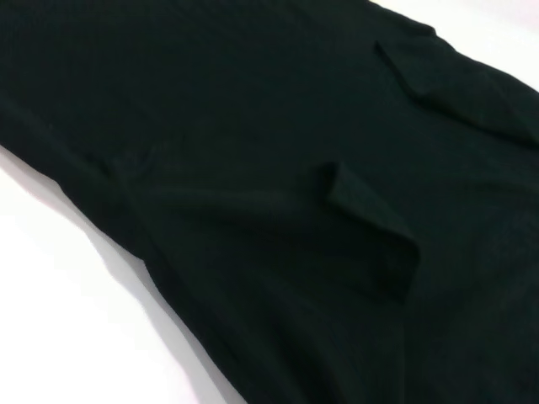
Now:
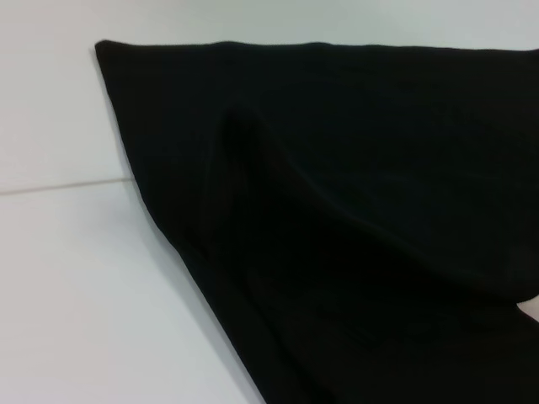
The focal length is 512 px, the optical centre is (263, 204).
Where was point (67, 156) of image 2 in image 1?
out of view
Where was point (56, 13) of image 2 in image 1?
out of view
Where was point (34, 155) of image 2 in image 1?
out of view
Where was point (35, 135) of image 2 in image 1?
out of view
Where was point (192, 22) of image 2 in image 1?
out of view
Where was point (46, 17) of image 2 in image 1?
out of view
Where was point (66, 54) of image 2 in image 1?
out of view
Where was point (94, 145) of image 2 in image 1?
out of view
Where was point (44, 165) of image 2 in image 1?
out of view
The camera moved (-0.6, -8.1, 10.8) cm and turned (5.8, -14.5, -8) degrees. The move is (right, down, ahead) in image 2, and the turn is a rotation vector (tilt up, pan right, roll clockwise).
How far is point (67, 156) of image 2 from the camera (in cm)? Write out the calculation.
Same point in image 1: out of view, so can't triangulate
Depth: about 31.4 cm
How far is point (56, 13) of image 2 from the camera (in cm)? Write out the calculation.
Same point in image 1: out of view, so can't triangulate
Depth: about 46.8 cm
